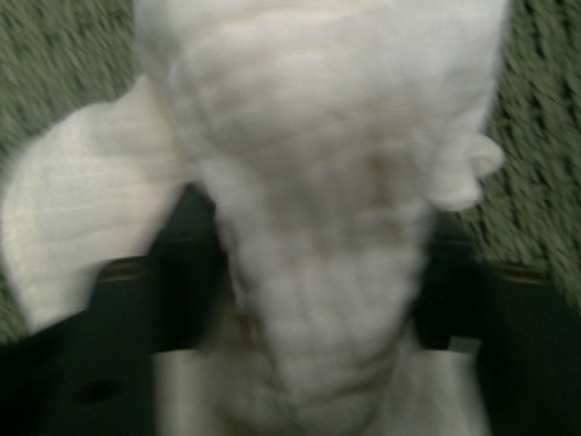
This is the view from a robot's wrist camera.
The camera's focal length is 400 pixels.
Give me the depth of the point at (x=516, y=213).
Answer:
The point at (x=516, y=213) sits about 130 mm away.
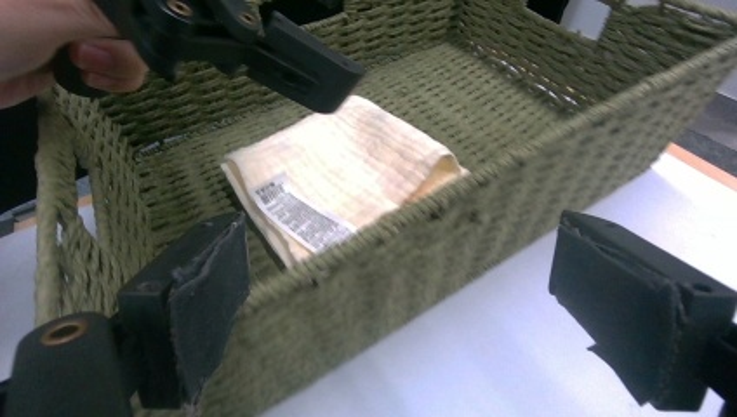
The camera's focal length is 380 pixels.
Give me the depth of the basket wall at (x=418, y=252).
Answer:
The basket wall at (x=418, y=252) sits about 166 mm away.
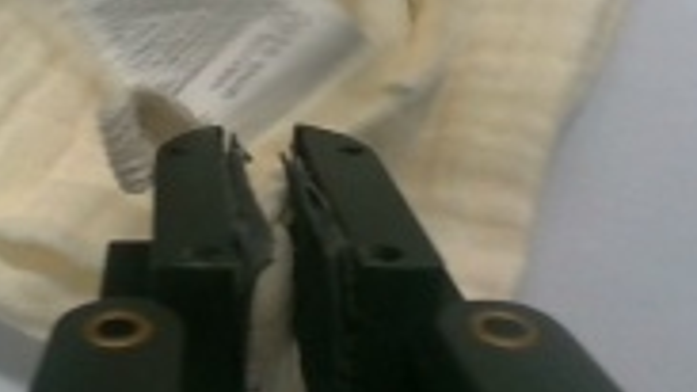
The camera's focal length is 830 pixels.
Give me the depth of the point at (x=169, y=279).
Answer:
The point at (x=169, y=279) sits about 74 mm away.
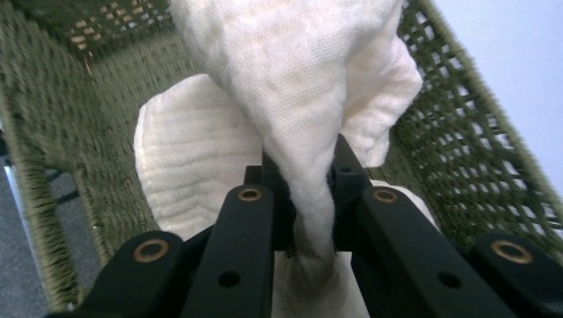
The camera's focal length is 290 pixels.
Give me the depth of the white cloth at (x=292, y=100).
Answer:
The white cloth at (x=292, y=100) sits about 78 mm away.
